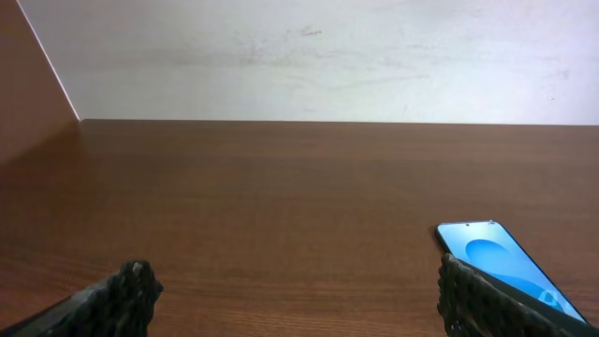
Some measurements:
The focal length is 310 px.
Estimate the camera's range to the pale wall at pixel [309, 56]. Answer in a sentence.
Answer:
The depth of the pale wall at pixel [309, 56] is 55.8 centimetres.
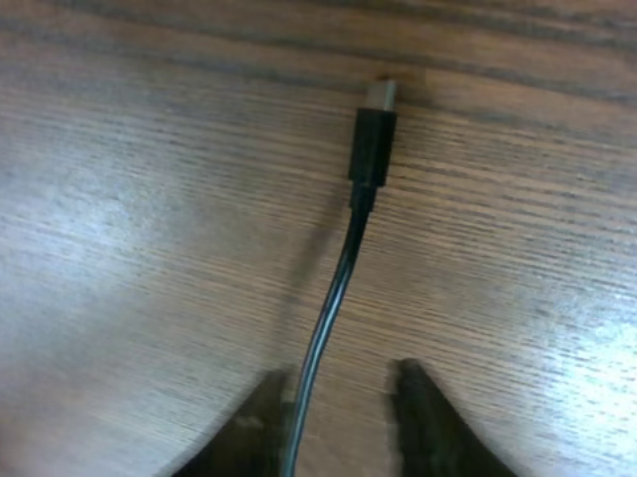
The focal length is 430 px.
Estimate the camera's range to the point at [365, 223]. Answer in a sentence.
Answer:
The depth of the point at [365, 223] is 11.4 centimetres.
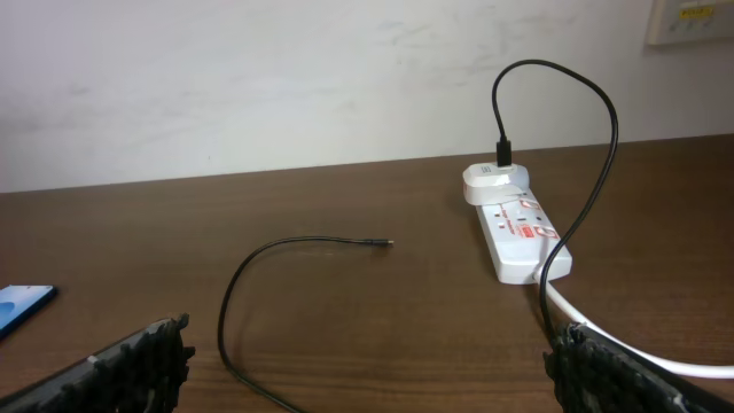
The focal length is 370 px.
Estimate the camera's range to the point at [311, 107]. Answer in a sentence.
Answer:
The depth of the point at [311, 107] is 59.2 centimetres.
